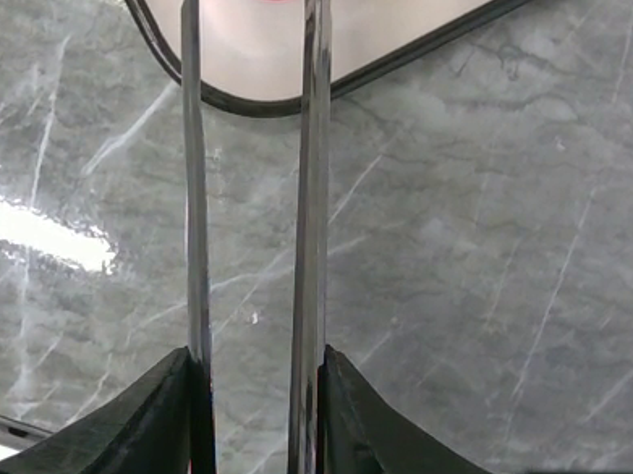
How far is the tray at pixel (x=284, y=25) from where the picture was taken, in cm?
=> It's 23.2 cm away.
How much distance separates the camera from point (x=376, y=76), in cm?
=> It's 22.6 cm away.
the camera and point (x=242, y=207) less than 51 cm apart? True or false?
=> True.
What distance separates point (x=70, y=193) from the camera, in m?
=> Depth: 0.235 m.
